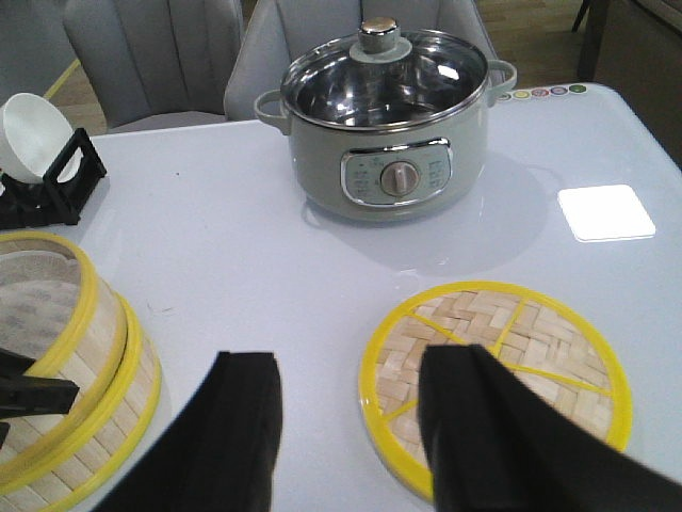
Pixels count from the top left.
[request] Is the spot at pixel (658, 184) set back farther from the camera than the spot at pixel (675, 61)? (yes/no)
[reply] No.
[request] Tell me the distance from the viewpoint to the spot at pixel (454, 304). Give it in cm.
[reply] 50.5 cm.
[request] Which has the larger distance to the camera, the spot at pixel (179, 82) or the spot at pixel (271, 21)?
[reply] The spot at pixel (179, 82).
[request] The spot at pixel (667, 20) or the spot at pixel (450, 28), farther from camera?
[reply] The spot at pixel (667, 20).
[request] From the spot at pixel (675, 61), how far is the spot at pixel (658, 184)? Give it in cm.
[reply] 80.3 cm.
